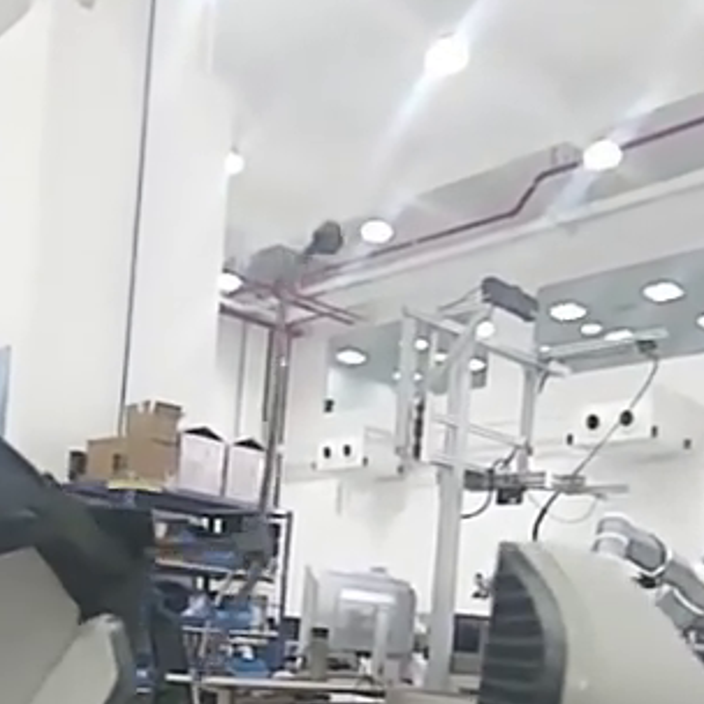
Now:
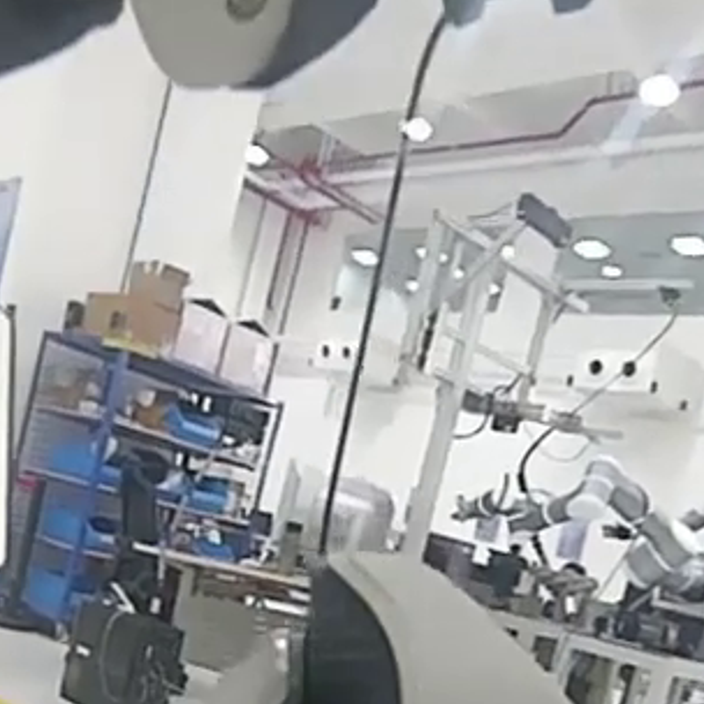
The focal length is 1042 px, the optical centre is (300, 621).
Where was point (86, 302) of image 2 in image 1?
[87, 450]
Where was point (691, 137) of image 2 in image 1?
[641, 193]
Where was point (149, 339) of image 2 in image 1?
[152, 474]
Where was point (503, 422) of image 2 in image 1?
[508, 495]
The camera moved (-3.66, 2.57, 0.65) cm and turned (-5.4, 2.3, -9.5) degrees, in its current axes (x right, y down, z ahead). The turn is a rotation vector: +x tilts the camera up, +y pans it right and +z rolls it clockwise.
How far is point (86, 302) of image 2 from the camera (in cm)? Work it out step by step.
In image 1: (87, 450)
Lens distortion: small
Without the rotation = (87, 450) rotated by (5.4, -2.3, 9.5) degrees = (79, 308)
Parallax in x = 79 - 86 = -7 px, too small to triangulate
Depth by eye ≈ 554.1 cm
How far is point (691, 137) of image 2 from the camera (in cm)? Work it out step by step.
In image 1: (641, 193)
Lens distortion: small
Without the rotation = (641, 193) rotated by (5.4, -2.3, 9.5) degrees = (684, 142)
Parallax in x = 684 - 691 = -7 px, too small to triangulate
Depth by eye ≈ 701.0 cm
